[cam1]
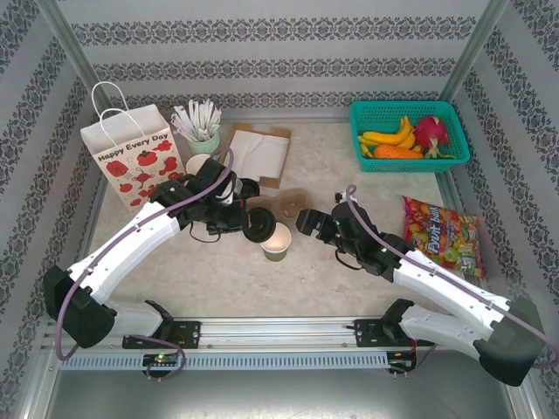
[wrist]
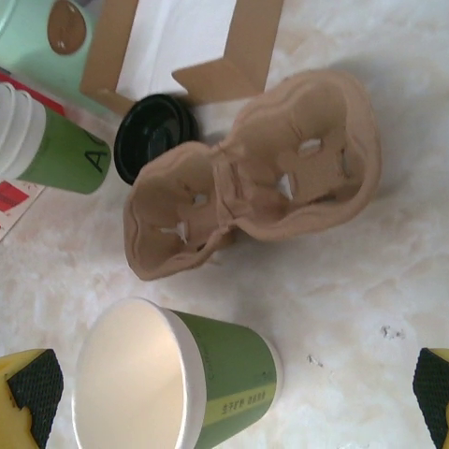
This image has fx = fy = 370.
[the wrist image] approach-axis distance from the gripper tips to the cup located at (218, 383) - 6.1 centimeters
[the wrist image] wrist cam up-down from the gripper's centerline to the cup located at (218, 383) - Down: 7.5 centimeters
